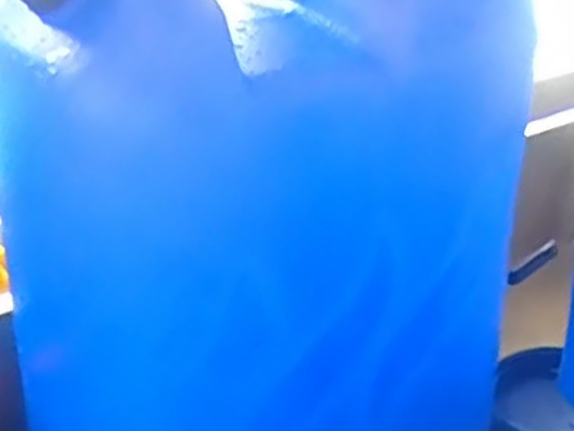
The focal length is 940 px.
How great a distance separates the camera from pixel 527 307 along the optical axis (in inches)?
38.35

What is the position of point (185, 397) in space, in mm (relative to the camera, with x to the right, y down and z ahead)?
(-52, 94, 498)

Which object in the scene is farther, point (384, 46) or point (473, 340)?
point (473, 340)

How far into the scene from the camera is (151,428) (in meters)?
0.509

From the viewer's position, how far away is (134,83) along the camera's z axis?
423mm

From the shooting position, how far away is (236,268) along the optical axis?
0.476 meters

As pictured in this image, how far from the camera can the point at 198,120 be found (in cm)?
43.4

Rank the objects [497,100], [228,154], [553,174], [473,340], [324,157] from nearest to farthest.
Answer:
[228,154], [324,157], [497,100], [473,340], [553,174]

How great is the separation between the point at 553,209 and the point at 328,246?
0.575m

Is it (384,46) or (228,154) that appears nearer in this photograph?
(228,154)

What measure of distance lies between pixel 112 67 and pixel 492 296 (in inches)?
15.14

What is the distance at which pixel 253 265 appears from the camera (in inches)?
18.99

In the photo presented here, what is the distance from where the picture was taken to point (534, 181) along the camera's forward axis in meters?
1.015

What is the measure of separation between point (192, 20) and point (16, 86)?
9.4 cm

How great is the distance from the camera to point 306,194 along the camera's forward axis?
50.4 centimetres

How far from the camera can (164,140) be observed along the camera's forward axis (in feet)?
1.413

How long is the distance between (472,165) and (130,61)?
11.09 inches

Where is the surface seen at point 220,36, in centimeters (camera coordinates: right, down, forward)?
(-3.1, -8.4, 44.3)

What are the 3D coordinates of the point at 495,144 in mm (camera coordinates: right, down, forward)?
(144, -49, 640)

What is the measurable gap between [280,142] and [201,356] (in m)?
0.117

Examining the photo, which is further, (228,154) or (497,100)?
(497,100)

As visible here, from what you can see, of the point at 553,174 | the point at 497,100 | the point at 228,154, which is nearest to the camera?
the point at 228,154

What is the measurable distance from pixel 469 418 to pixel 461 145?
0.224 m
